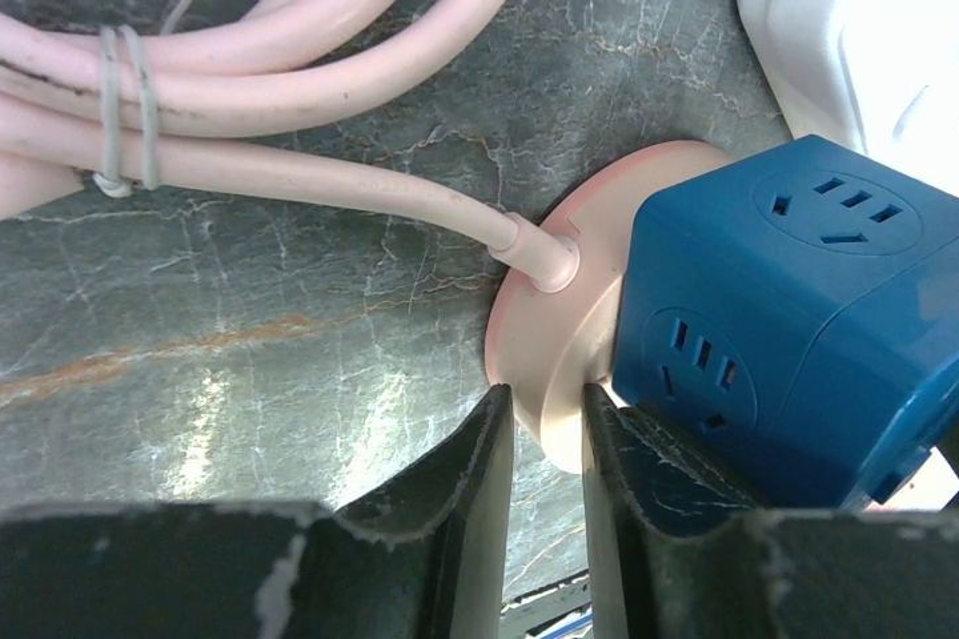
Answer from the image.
From the fingertips, the distance to the plug at (834, 296) comes to 7.8 cm.
